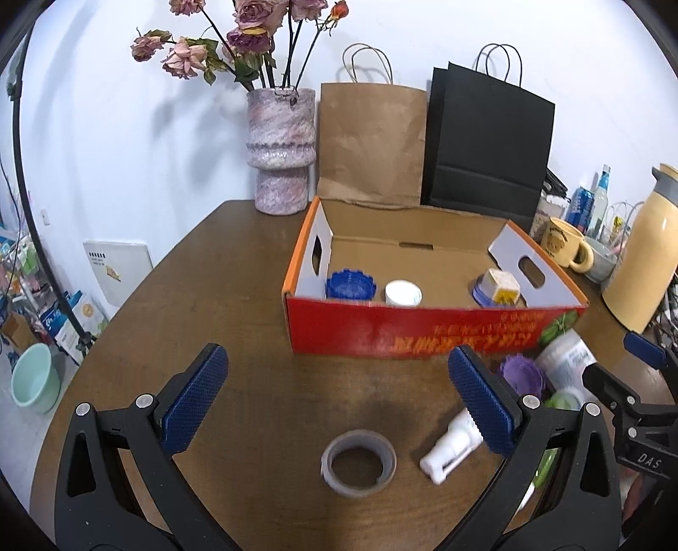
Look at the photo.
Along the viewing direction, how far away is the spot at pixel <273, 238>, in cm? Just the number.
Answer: 40.7
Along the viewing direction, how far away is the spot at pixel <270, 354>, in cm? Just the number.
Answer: 22.3
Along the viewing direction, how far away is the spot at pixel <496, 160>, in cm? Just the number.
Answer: 39.0
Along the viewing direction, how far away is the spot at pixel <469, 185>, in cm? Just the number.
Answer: 42.2
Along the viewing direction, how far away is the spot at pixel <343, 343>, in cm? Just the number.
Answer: 21.2
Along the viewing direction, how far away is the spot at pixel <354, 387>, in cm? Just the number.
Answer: 20.1
